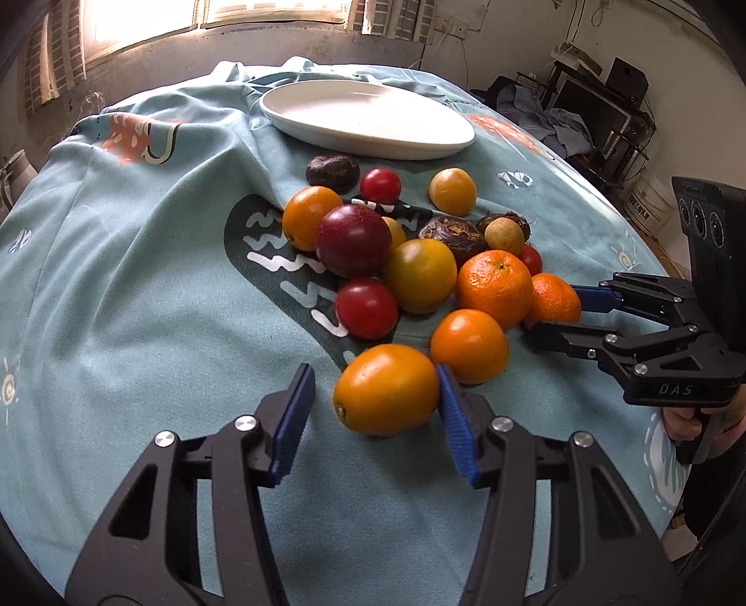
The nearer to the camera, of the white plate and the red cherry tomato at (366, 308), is the red cherry tomato.
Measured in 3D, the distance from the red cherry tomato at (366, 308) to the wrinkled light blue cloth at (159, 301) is 116 mm.
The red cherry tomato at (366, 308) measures 30 mm across.
